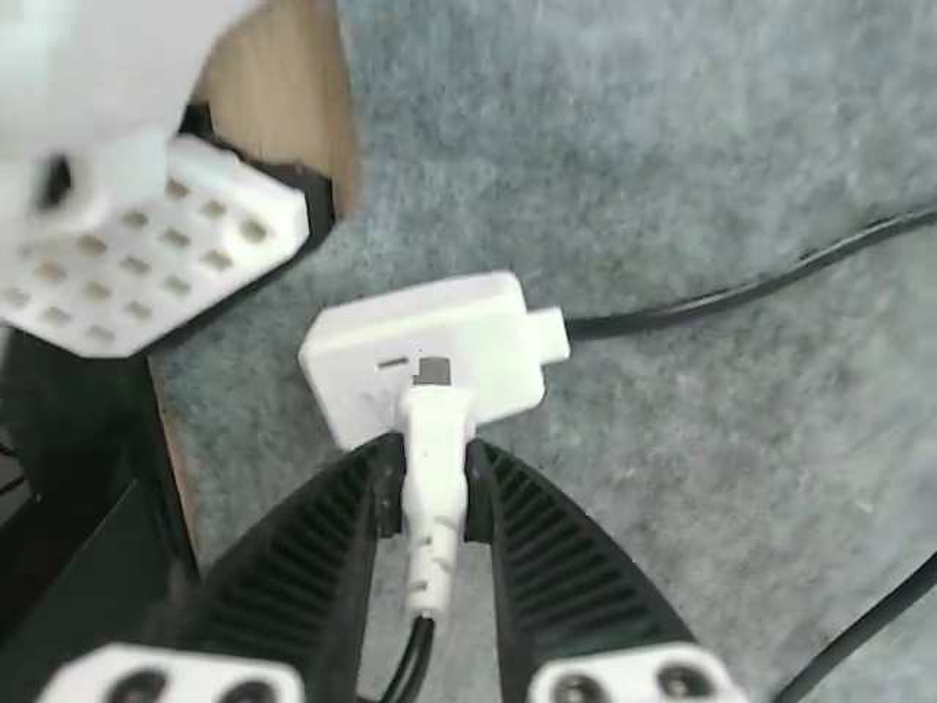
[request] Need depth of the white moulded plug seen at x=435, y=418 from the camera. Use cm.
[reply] 13 cm
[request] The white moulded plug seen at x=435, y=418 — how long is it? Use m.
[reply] 0.04 m
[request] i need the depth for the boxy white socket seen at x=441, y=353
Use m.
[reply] 0.14 m
